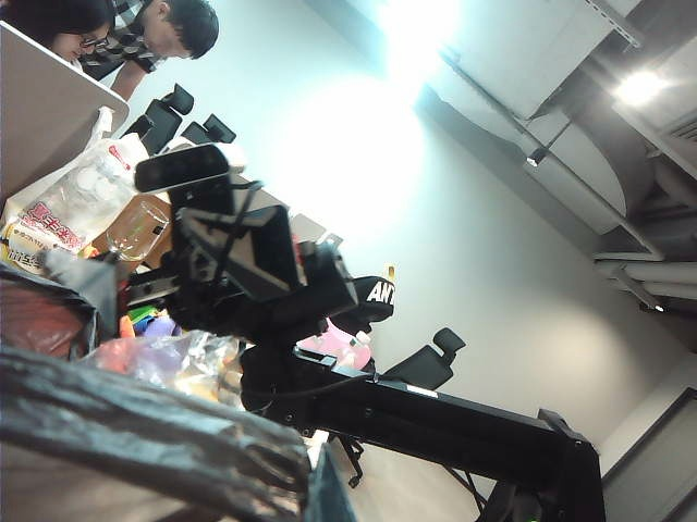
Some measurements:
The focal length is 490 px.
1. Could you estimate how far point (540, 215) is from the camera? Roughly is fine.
496 centimeters.
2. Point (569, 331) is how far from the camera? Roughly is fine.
493 centimeters.
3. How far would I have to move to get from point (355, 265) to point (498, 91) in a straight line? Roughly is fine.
191 centimeters.
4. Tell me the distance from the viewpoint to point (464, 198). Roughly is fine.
483 centimeters.
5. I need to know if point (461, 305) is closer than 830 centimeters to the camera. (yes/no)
Yes.
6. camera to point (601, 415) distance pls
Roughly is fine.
493 centimeters.
